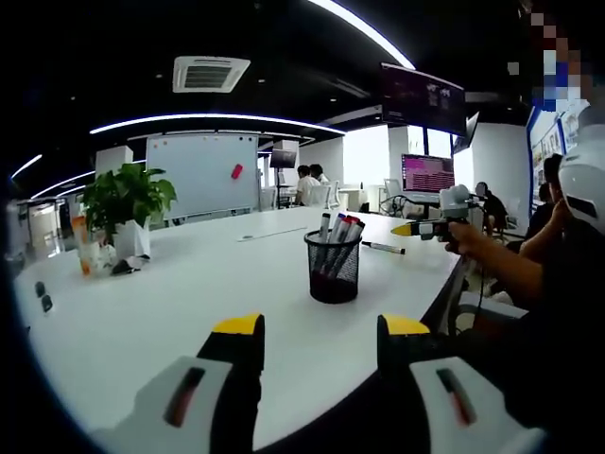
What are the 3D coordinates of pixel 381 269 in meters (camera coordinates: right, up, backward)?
(0.142, -0.085, -0.411)

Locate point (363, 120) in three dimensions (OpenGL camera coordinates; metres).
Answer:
(1.341, 3.068, -4.927)

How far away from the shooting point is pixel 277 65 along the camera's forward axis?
2240mm

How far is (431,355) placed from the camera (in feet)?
0.215

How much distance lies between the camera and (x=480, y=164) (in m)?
2.802

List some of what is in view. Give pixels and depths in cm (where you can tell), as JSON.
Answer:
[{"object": "potted plant", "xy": [128, 199]}, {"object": "black mesh pen holder", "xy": [333, 271]}, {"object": "white table", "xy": [170, 312], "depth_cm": 24.4}]

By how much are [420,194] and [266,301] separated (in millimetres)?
1014

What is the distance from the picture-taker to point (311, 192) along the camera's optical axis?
3239 mm

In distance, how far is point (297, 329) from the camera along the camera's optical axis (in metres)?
0.239

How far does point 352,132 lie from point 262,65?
3.713 metres

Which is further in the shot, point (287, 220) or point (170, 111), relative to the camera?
point (170, 111)

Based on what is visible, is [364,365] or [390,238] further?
[390,238]

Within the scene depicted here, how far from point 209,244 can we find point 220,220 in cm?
47.0

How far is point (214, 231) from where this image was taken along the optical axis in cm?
79.1

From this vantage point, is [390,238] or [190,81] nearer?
[390,238]

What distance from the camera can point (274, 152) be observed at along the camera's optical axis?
3501 mm

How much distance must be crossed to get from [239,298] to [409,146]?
525.9cm

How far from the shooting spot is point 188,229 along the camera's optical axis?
0.852 meters
